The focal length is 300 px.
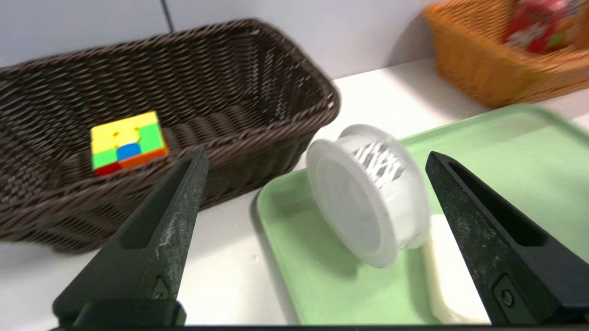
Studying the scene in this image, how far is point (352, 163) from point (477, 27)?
41.6 cm

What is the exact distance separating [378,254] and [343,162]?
72 millimetres

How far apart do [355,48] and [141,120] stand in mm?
303

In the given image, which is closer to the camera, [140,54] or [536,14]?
[140,54]

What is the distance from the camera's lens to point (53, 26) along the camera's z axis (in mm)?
279

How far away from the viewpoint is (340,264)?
249mm

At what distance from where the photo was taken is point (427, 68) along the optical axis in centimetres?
46.6

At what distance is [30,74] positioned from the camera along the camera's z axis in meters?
0.28

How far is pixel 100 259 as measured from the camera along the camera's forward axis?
70mm

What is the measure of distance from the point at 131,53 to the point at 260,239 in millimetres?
231

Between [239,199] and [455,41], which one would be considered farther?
[455,41]

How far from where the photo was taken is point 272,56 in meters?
0.33

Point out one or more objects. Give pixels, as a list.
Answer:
- ring roll (364, 193)

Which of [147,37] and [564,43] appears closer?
[147,37]

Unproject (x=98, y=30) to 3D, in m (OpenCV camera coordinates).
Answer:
(-0.196, -0.138, 0.294)

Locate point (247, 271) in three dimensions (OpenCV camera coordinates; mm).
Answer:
(-39, 88, 249)

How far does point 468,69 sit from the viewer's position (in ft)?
1.25

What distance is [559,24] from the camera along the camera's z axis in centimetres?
37.3
